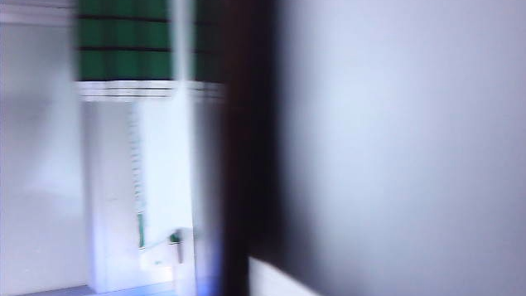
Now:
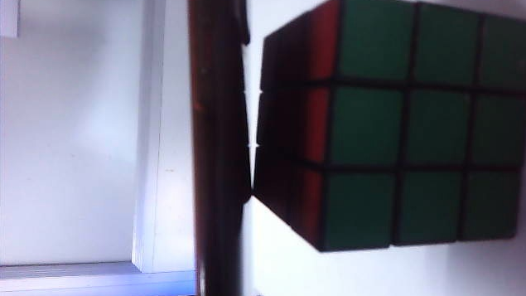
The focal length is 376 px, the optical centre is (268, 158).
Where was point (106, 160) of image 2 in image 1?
[56, 200]
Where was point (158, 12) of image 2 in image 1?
hidden
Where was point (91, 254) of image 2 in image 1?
[50, 284]
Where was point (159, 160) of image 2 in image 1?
[102, 192]
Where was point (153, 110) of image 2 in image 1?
[92, 152]
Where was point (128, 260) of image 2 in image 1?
[84, 284]
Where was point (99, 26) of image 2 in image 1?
[42, 93]
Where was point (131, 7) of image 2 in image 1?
[67, 76]
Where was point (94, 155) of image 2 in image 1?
[46, 197]
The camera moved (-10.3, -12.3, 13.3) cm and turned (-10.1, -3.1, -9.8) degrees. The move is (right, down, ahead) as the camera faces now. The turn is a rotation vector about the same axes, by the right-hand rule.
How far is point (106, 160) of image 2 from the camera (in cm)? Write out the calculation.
In image 1: (56, 200)
Lens distortion: small
With the camera's turn undone = (56, 200) rotated by (10.1, 3.1, 9.8) degrees = (83, 99)
Disparity in y = 99 - 160 = -61 px
Pixels from centre = 99 - 158 = -59 px
Depth = (focal length * move down - pixels from centre * move ahead) / disparity = (376 * (-12.3) - (-59) * 13.3) / (-61) = (-4624.8 - (-784.7)) / (-61) = -3840.1 / (-61) = 63.0 cm
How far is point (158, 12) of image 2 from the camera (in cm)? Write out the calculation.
In image 1: hidden, so can't triangulate
Depth ~ 60.8 cm
